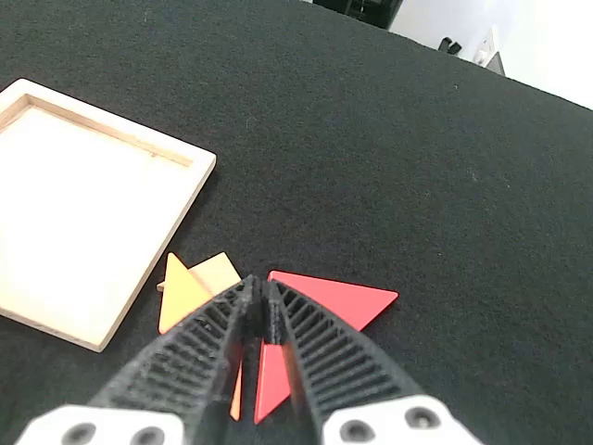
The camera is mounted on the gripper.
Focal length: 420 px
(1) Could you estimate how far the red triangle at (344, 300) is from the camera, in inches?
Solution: 8.1 in
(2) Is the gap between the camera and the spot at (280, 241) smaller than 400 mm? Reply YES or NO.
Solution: YES
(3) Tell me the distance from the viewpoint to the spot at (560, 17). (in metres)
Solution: 0.695 m
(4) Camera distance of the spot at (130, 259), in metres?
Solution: 0.190 m
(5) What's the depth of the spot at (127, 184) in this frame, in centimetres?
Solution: 21.3 cm
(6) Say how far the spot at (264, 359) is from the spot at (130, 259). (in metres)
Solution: 0.075 m
